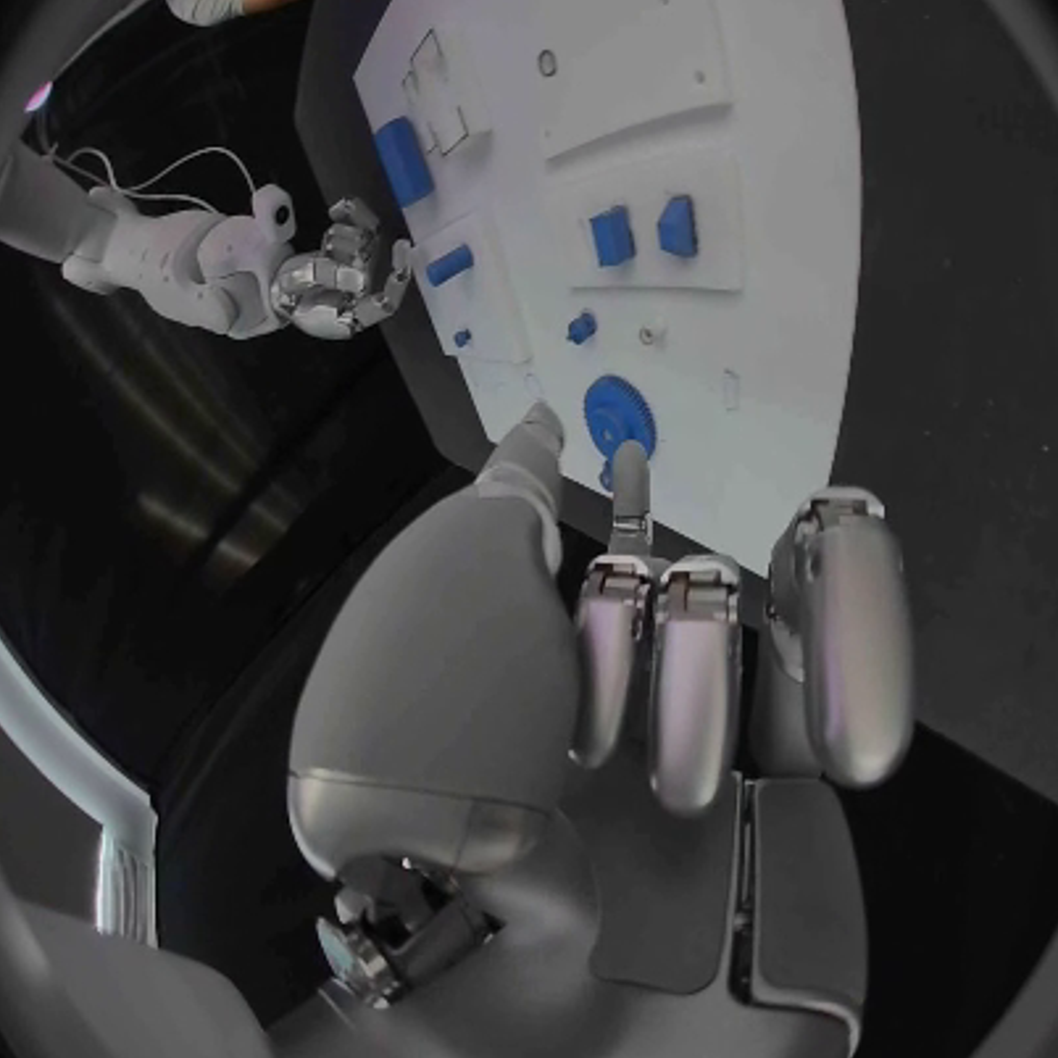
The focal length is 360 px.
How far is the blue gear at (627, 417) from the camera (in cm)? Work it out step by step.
Real size ≈ 4.8 cm
Endpoints: (585, 417), (654, 417)
Size in the image = 654 − 585 = 69 px
Distance = focal length × real size / size in the image = 360 × 4.8 / 69 = 25.0 cm
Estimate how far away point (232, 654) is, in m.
0.689
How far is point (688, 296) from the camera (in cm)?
16.2
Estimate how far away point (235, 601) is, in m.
0.659
